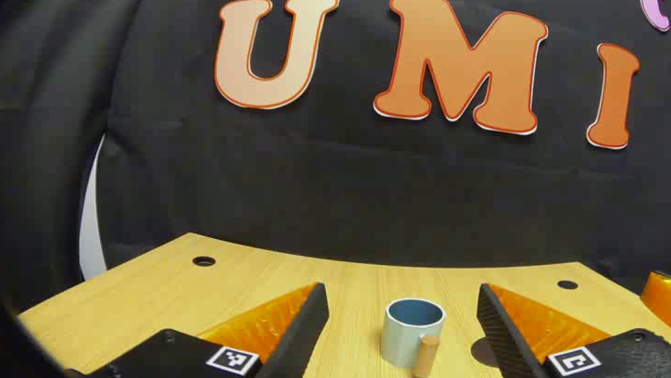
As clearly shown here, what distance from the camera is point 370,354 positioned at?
14.35 inches

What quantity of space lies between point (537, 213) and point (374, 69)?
0.572 meters

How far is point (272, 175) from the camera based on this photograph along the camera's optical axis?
72.1 centimetres

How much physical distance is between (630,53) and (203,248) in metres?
1.375

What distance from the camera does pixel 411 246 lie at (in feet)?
2.325

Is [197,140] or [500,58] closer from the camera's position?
[500,58]

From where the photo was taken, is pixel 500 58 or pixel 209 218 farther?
pixel 209 218

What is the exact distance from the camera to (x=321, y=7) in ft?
2.008

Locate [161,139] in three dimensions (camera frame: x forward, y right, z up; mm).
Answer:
(771, -534, 144)

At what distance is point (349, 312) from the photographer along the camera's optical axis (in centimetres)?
48.6

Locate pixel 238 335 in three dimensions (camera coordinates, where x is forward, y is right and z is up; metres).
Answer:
(0.103, -0.043, -0.067)

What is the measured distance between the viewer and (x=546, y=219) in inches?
24.23

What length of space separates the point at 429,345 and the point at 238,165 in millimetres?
626

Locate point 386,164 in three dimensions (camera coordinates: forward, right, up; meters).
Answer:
(0.665, 0.115, 0.063)

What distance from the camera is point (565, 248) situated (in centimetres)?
62.5

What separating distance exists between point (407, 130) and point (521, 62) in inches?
13.58

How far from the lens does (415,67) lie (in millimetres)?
597

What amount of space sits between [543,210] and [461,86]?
41.6cm

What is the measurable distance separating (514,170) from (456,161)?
5.78 inches

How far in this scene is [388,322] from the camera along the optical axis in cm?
35.3
